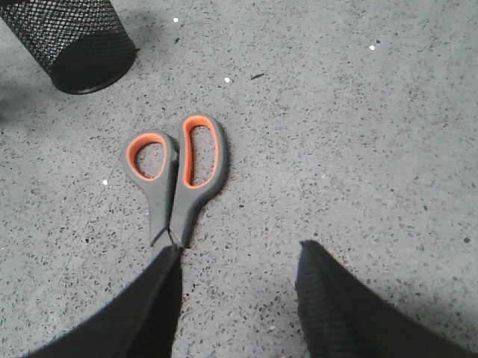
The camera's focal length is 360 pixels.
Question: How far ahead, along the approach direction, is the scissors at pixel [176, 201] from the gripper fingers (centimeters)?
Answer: about 12.4 cm

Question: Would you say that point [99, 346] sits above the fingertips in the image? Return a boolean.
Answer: false

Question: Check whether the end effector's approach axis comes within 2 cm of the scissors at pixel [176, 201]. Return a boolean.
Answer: false

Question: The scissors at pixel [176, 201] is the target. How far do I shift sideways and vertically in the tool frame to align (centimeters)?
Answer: left 4.3 cm, down 3.4 cm

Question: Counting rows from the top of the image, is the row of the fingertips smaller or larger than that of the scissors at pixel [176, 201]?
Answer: larger

